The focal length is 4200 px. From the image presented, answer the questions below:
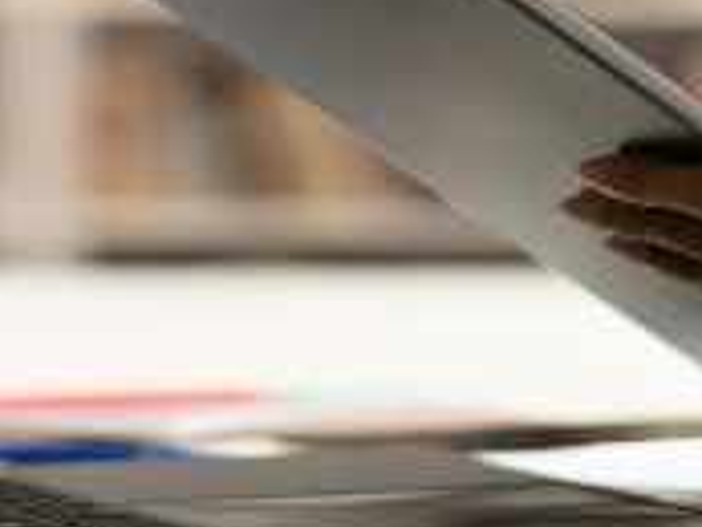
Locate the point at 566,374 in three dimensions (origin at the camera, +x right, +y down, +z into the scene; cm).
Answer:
(10, 5, 185)

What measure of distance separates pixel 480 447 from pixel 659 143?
435mm

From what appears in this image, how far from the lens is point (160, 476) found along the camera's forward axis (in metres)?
1.20

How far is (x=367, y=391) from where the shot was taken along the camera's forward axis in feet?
5.64

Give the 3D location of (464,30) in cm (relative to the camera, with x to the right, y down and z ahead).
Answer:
(3, -5, 96)

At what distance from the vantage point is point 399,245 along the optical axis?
416 centimetres

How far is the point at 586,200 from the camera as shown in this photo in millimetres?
1059

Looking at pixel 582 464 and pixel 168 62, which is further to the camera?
pixel 168 62

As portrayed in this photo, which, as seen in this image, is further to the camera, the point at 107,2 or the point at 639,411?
the point at 107,2

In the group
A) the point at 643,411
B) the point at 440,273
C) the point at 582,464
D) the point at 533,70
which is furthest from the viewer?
the point at 440,273

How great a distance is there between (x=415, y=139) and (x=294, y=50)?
1.8 inches

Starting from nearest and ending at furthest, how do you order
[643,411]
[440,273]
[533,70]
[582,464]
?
[533,70] → [582,464] → [643,411] → [440,273]

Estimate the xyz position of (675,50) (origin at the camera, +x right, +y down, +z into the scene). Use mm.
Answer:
(315, -207, 4064)

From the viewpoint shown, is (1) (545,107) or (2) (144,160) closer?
(1) (545,107)

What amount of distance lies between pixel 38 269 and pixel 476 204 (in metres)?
2.81

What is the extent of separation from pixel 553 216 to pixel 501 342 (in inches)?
40.5

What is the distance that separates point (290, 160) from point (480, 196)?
303cm

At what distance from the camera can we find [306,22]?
1.05m

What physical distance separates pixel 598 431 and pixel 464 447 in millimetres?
66

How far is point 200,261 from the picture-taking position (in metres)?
4.22

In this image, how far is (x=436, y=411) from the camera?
158cm

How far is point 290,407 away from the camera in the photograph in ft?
5.32

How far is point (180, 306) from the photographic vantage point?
252 centimetres
